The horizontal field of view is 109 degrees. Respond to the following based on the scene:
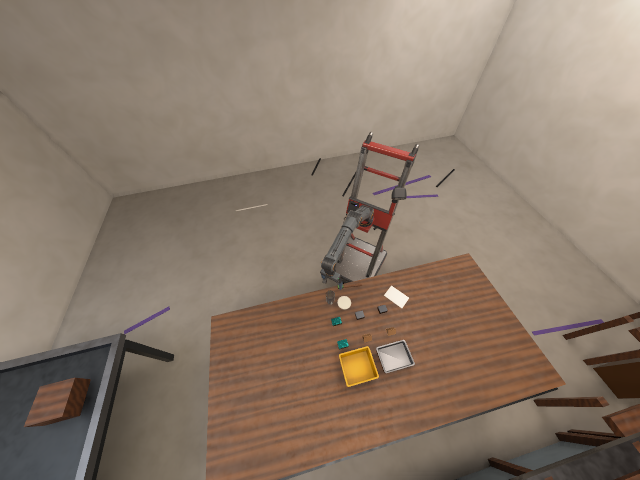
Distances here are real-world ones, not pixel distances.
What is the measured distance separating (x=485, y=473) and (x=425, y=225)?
100.00 inches

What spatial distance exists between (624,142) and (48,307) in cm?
647.2

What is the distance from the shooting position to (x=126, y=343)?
1.862m

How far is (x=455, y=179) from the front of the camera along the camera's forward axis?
12.627 feet

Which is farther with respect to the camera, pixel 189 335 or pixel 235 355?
pixel 189 335

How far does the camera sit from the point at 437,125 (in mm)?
4338

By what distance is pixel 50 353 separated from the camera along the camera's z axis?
1737 mm

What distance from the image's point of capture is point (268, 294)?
279.3 centimetres

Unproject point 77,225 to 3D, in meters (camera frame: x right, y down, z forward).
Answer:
(-3.329, -0.199, 3.160)

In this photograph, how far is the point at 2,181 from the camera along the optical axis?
2422 mm

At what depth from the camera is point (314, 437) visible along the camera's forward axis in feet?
4.379

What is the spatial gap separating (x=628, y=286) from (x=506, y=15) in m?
3.791

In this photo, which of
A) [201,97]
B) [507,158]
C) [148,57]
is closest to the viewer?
[148,57]

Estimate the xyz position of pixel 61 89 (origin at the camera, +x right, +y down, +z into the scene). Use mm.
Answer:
(-3033, -1766, 2701)

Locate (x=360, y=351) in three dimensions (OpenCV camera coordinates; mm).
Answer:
(275, 757, 1563)

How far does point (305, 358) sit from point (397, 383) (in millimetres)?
613

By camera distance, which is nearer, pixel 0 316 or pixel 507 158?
pixel 0 316

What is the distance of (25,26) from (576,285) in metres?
6.506

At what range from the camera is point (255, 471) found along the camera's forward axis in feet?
4.139

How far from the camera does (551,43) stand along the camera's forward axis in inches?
110.29

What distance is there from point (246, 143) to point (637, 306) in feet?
17.599

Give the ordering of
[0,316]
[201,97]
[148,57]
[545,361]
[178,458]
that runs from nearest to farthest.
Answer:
[545,361] < [178,458] < [0,316] < [148,57] < [201,97]
